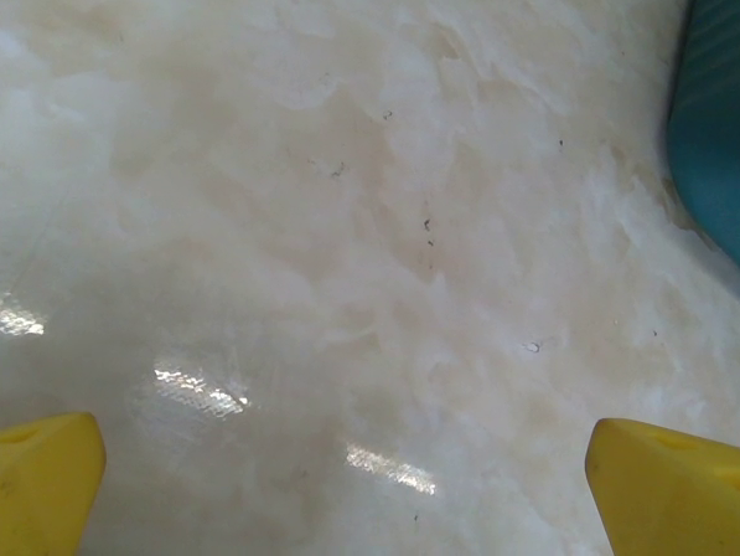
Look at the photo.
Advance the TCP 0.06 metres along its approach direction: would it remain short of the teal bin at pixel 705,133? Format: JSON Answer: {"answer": true}
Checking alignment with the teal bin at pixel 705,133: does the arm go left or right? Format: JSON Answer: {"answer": "right"}
